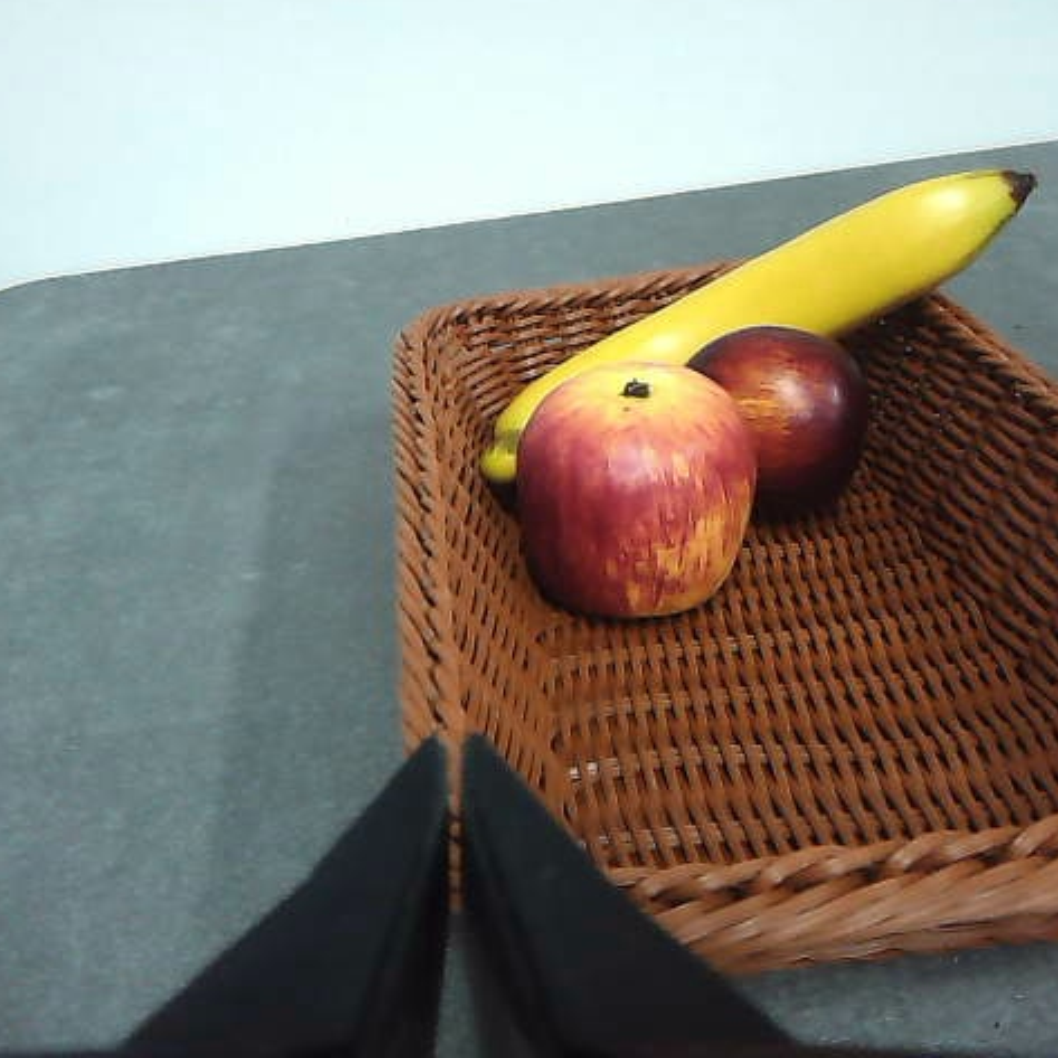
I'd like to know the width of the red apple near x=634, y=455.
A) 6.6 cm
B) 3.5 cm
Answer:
A) 6.6 cm
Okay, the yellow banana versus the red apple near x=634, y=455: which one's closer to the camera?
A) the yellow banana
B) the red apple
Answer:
B) the red apple
